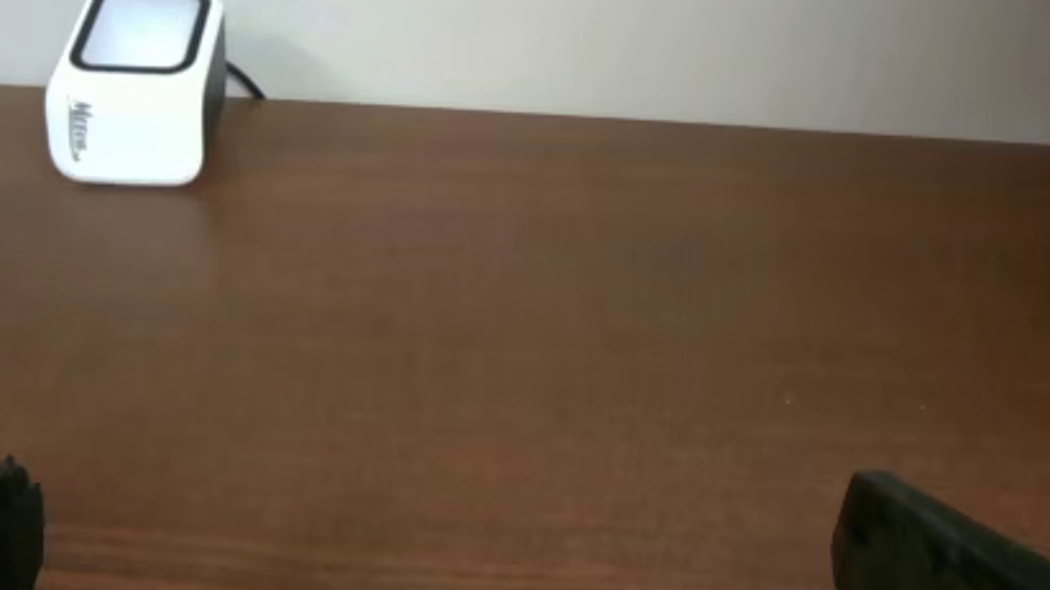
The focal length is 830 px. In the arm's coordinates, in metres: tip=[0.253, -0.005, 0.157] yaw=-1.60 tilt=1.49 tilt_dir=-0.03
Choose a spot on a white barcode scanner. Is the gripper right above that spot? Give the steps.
White barcode scanner: at (139, 83)
Spot straight below the gripper: below the image
Gap right in the image ≈ -0.168 m
Gap up in the image ≈ 0.383 m
Image right, in the arm's axes = (cos(yaw), sin(yaw)) = (cos(-1.60), sin(-1.60)) = (-0.029, -1.000)
Image up, in the arm's axes = (-sin(yaw), cos(yaw)) = (1.000, -0.029)
Move = gap right × image right + gap up × image up = -0.168 × (-0.029, -1.000) + 0.383 × (1.000, -0.029) = (0.388, 0.157) m
Target = tip + move = (0.253, -0.005) + (0.388, 0.157) = (0.641, 0.152) m
Distance to move = √(0.388² + 0.157²) = 0.419 m
Lined up (within 0.02 m)? 0.419 ≥ 0.02, so no
